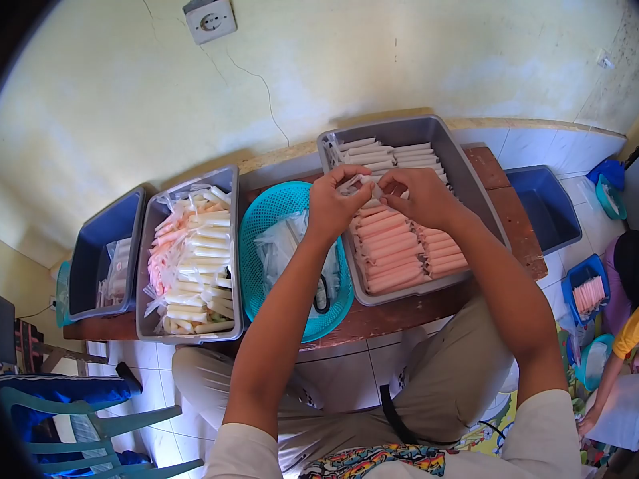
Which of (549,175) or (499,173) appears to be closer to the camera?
(499,173)

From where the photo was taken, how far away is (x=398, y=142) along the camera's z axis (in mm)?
546

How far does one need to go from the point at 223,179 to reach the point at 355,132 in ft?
1.059

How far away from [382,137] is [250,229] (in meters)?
0.370

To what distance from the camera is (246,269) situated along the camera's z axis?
47.7cm

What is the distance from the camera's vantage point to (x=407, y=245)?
0.463m

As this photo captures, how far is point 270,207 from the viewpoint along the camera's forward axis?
534 mm

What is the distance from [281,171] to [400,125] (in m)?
0.328

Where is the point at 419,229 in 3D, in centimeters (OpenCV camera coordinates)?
(21.4, -2.2, 49.6)

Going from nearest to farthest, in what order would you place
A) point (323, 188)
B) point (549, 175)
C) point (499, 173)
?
point (323, 188) < point (499, 173) < point (549, 175)

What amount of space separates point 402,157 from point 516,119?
1.613ft

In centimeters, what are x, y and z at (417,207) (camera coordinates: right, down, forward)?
(14.3, -4.8, 33.5)

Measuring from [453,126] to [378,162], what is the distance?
307mm

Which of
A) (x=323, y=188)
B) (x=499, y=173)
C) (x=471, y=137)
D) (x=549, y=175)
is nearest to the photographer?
(x=323, y=188)

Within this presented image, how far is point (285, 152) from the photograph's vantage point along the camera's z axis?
62.1 centimetres

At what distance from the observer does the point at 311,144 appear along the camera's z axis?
0.620 m

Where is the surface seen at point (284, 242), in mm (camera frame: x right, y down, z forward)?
(-76, 7, 531)

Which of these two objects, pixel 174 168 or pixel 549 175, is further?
pixel 549 175

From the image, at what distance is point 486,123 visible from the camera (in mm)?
566

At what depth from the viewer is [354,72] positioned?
0.445m

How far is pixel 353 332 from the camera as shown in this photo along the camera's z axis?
0.472m

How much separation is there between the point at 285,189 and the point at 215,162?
10.38 inches
